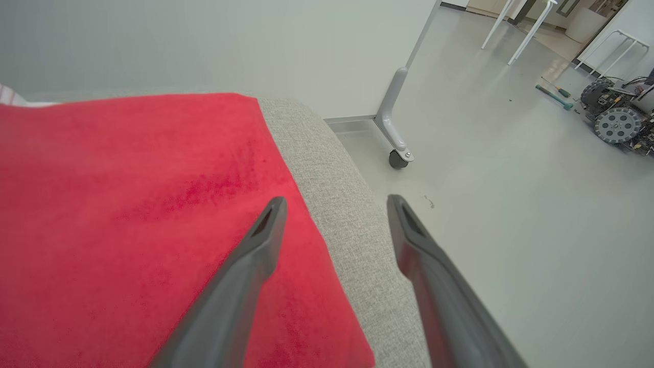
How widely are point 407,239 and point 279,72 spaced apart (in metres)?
0.56

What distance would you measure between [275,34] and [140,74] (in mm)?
259

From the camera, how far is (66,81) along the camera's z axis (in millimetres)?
403

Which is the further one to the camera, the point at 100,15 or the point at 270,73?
the point at 270,73

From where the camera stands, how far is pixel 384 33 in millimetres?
596

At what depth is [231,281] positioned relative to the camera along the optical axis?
2.77 inches

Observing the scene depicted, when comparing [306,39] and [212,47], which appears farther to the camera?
[306,39]

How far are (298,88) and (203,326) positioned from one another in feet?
2.02

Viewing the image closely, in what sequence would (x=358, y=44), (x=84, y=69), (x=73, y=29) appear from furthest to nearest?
1. (x=358, y=44)
2. (x=84, y=69)
3. (x=73, y=29)

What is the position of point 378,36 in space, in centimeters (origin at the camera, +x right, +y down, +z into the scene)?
(12.6, -35.0, 59.4)

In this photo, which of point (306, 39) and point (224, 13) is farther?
point (306, 39)

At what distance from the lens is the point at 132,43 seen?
0.41 meters

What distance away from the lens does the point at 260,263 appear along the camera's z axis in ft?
0.27

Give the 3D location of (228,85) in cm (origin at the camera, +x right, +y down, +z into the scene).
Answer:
(-20.6, -20.9, 53.2)

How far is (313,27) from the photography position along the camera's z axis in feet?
1.70

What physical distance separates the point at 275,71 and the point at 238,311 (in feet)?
1.87

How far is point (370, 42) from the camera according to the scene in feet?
1.96

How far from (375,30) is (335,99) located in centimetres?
18.9

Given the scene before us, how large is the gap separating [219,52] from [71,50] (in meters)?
0.23

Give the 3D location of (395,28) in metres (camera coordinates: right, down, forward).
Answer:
(0.165, -0.368, 0.590)

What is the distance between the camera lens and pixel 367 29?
571mm

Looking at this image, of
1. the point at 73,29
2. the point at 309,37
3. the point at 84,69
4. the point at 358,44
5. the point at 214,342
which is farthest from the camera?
the point at 358,44

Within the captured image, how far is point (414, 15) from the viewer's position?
1.897 feet
